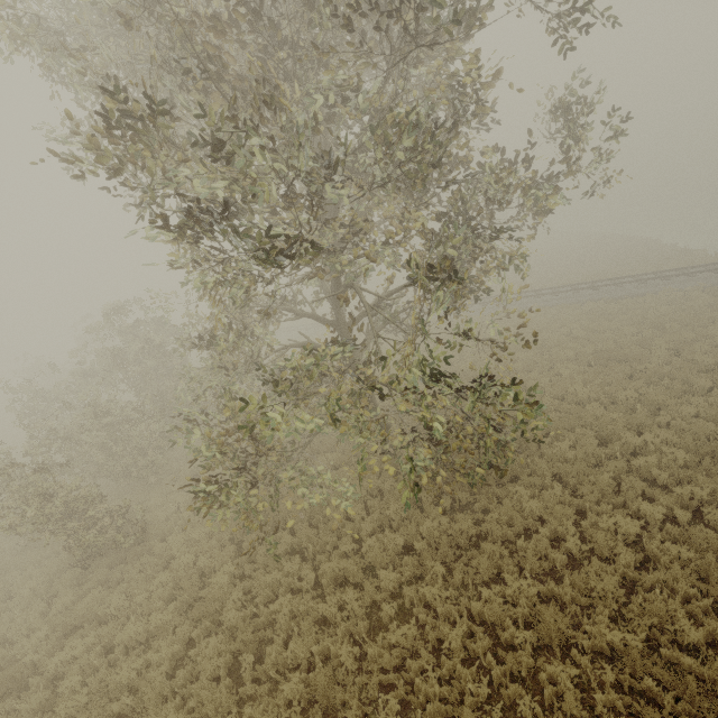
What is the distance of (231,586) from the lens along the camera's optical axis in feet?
30.3

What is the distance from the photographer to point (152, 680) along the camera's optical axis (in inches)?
289

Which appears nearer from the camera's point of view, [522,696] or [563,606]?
[522,696]

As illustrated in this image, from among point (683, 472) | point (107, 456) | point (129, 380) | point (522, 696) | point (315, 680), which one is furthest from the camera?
point (129, 380)

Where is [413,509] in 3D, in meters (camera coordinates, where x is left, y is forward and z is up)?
(-1.58, 10.42, -4.38)

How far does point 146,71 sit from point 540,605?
14181 mm

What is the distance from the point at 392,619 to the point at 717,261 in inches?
1139

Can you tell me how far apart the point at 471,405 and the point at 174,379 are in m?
15.9

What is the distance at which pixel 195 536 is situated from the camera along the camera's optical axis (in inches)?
439

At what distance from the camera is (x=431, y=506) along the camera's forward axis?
10.0 m

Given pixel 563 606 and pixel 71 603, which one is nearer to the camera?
pixel 563 606

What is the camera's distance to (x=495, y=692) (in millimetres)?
6266

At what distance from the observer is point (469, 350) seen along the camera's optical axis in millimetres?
20688

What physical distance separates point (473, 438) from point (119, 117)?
363 inches

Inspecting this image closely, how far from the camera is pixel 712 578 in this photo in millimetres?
6797

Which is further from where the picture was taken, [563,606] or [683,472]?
[683,472]

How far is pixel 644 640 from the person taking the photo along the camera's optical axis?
6.43 metres

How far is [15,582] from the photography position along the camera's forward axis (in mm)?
11477

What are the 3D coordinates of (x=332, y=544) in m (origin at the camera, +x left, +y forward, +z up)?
(0.75, 10.16, -5.26)

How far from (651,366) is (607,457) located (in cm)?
562

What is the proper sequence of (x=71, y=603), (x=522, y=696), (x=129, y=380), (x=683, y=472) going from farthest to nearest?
(x=129, y=380)
(x=71, y=603)
(x=683, y=472)
(x=522, y=696)

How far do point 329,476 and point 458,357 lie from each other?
13.2 meters

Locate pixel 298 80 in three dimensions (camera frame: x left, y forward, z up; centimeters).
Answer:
(111, 665, 517)
